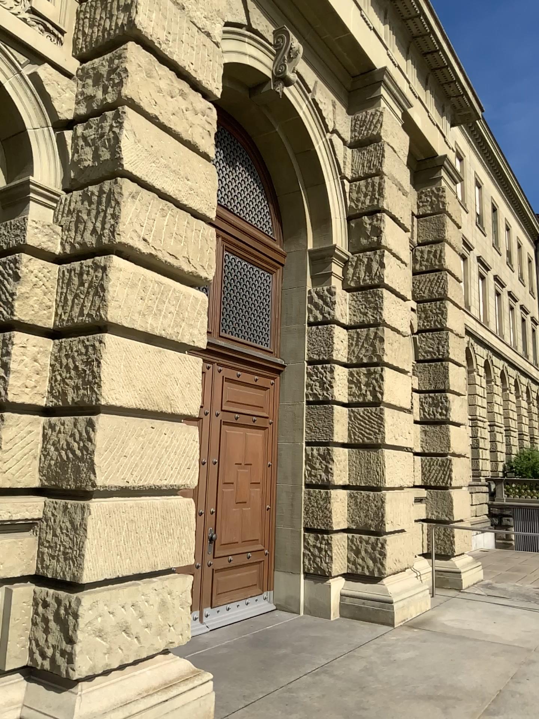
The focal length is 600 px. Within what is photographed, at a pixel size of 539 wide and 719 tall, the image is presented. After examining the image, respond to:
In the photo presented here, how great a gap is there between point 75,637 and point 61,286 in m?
2.11

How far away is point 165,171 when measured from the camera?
4160mm

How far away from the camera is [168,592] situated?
12.7 feet

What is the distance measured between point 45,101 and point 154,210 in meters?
1.07

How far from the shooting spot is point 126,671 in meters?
3.56

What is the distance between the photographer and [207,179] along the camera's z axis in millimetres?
4605

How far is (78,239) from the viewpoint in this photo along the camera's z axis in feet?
13.0

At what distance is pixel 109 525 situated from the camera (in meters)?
3.61

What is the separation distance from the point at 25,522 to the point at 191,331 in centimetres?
163

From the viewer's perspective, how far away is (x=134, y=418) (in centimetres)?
383

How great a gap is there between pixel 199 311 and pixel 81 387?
1.06 meters

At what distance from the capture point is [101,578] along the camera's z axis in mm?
3506

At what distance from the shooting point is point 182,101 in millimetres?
4457

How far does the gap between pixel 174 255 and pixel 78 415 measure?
1.26m

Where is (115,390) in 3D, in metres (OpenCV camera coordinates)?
(-0.96, 0.24, 3.74)

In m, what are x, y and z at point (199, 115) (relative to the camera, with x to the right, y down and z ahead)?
(-0.53, -1.82, 4.61)

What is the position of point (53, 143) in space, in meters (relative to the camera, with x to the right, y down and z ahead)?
(-1.48, -1.43, 4.11)
